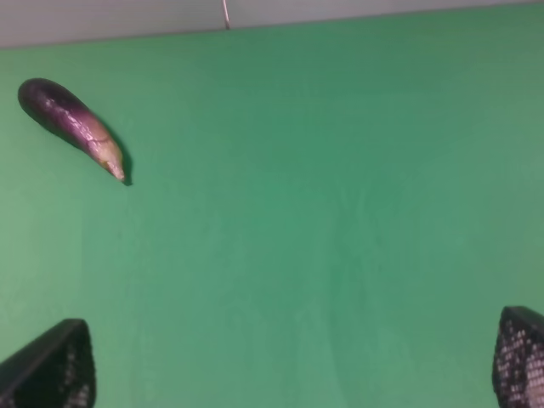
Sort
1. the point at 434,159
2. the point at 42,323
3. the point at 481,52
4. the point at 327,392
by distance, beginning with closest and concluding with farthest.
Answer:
1. the point at 327,392
2. the point at 42,323
3. the point at 434,159
4. the point at 481,52

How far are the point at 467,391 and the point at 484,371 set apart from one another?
0.019 m

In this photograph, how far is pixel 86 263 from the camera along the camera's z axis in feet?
1.426

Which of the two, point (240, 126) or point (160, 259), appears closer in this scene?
point (160, 259)

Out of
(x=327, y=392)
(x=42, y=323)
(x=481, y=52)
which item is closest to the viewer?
(x=327, y=392)

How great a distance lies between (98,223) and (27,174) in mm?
104

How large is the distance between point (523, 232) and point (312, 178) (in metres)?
0.182

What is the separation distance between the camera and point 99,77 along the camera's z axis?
1.931 ft

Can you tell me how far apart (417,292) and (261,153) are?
0.199 m

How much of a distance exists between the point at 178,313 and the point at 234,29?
37.8 centimetres

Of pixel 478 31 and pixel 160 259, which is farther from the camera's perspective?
pixel 478 31

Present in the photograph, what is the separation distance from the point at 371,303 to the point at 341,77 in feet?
0.901

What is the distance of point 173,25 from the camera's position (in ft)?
2.034

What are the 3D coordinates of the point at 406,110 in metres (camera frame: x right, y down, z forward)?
(0.139, -0.098, 0.523)

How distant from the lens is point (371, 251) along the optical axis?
1.382 ft

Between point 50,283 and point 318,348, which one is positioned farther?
point 50,283

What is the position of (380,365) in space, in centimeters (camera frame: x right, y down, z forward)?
(7.8, 11.1, 36.3)

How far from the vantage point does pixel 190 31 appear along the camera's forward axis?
0.630m

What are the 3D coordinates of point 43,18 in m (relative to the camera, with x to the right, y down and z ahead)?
(-0.264, -0.221, 0.605)

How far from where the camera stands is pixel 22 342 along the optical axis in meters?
0.395

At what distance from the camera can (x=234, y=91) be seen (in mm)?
561

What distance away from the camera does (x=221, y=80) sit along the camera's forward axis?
0.573 m

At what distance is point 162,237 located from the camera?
1.461ft
